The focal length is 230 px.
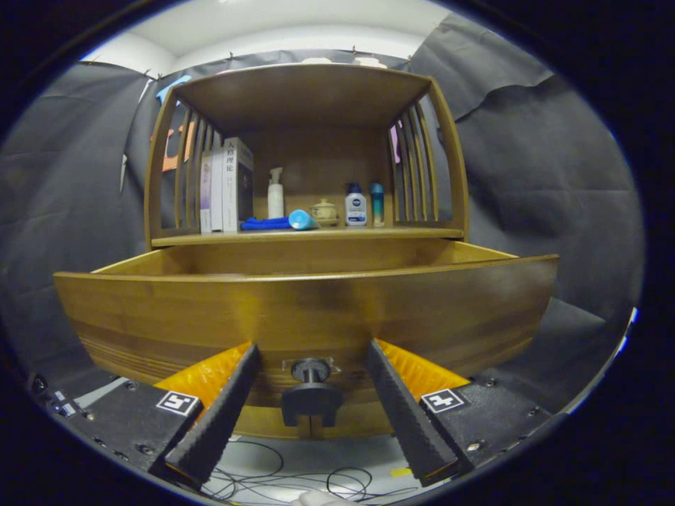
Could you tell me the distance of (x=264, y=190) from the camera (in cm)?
62.0

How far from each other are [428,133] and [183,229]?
58.7 cm

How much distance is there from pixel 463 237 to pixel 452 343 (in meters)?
0.24

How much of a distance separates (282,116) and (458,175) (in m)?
0.48

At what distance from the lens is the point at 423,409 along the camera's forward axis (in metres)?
0.06

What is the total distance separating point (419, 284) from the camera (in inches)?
5.62

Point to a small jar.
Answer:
(324, 212)

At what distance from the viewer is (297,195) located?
2.079 feet

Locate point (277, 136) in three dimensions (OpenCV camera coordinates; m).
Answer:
(-0.175, -0.415, 0.595)

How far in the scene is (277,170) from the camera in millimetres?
588

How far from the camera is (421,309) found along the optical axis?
0.15 metres

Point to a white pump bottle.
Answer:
[276, 194]

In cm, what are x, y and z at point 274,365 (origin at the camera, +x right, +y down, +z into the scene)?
(-4.3, 9.3, 13.9)

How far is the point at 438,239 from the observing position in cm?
37.6

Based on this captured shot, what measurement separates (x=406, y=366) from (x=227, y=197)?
516 millimetres

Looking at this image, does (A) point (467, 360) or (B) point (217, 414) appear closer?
(B) point (217, 414)

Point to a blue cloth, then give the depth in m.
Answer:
(266, 223), 0.510 m

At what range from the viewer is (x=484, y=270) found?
15.0 cm

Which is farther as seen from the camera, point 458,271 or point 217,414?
point 458,271

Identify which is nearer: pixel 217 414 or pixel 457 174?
pixel 217 414
